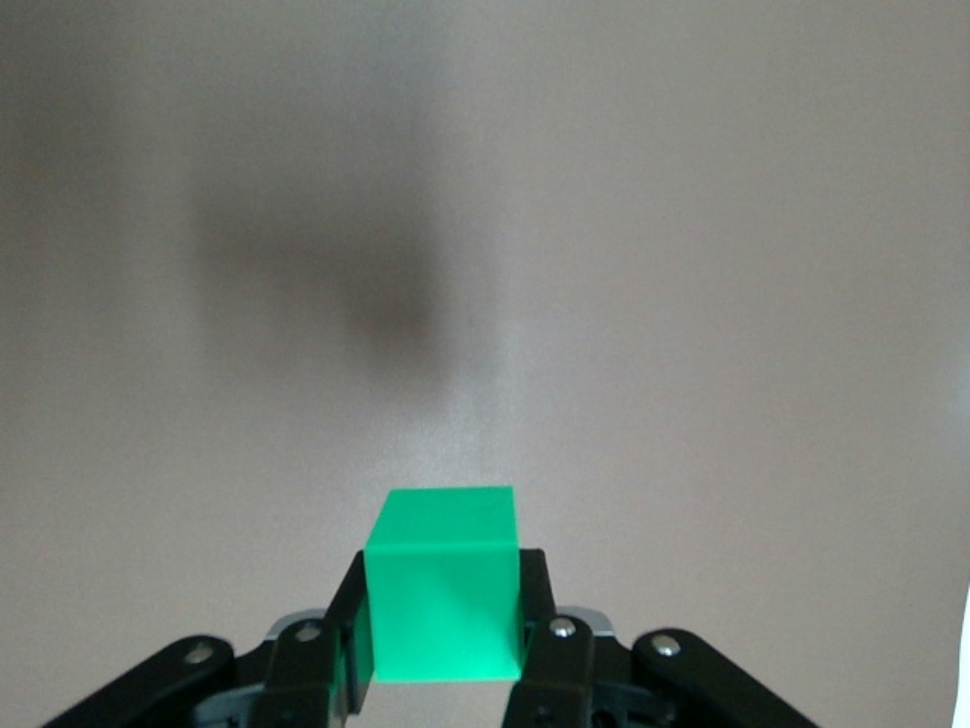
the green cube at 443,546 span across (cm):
3.4
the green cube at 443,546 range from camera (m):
0.131
